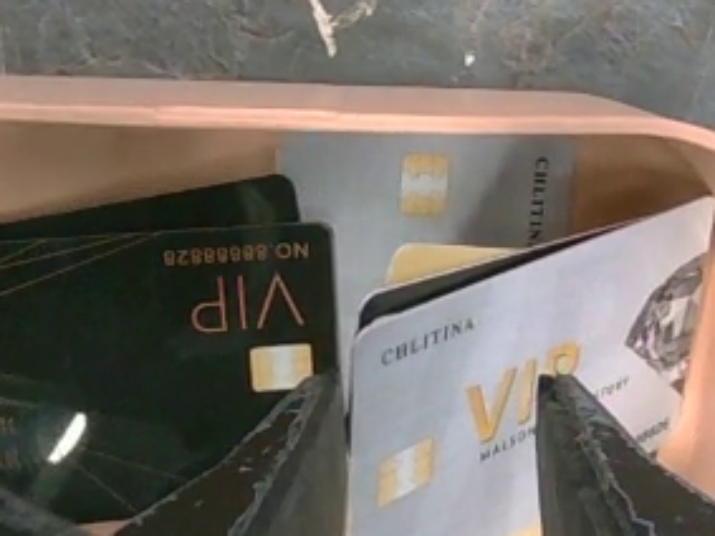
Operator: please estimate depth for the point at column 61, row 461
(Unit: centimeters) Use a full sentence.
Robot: The point at column 61, row 461 sits 20.1 centimeters from the camera.
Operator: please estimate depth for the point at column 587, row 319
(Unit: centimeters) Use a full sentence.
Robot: The point at column 587, row 319 sits 18.3 centimeters from the camera.
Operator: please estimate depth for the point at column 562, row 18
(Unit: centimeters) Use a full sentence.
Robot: The point at column 562, row 18 sits 19.8 centimeters from the camera.
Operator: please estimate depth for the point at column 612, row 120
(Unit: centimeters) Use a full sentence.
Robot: The point at column 612, row 120 sits 17.7 centimeters from the camera.
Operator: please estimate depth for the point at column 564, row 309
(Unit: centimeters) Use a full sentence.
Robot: The point at column 564, row 309 sits 17.9 centimeters from the camera.
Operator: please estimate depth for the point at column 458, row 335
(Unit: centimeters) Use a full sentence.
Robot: The point at column 458, row 335 sits 16.2 centimeters from the camera.
